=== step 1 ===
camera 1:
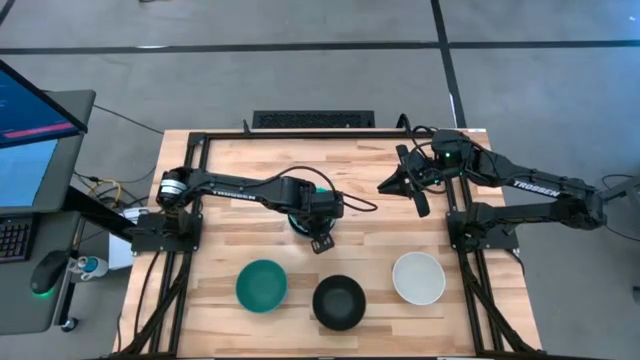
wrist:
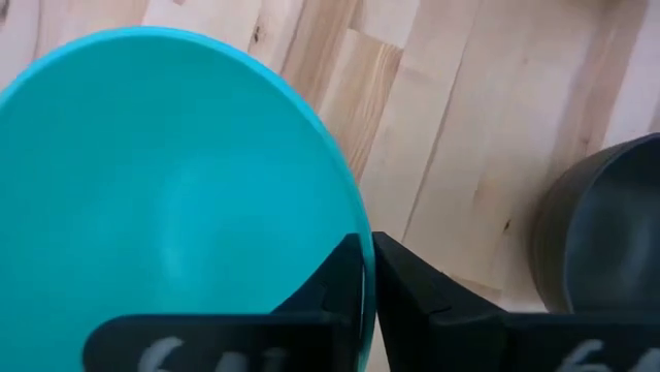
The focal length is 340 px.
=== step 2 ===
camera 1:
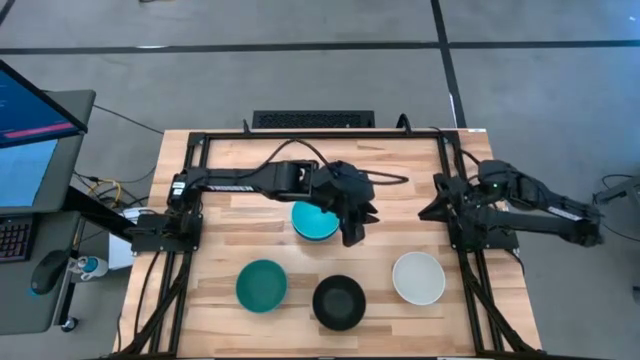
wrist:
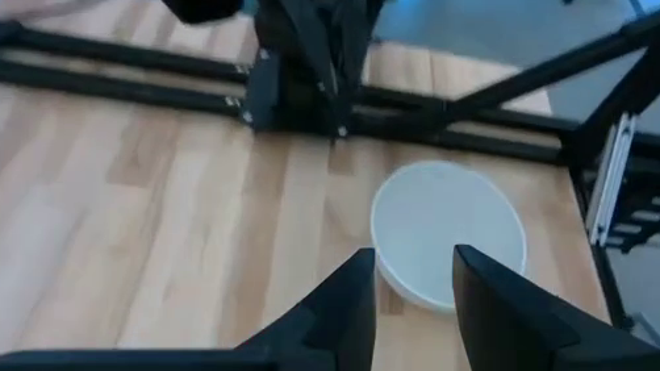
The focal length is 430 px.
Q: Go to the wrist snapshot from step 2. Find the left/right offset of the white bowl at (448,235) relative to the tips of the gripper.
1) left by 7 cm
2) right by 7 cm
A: 2
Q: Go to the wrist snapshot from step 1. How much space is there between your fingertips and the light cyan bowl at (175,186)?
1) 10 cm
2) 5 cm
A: 1
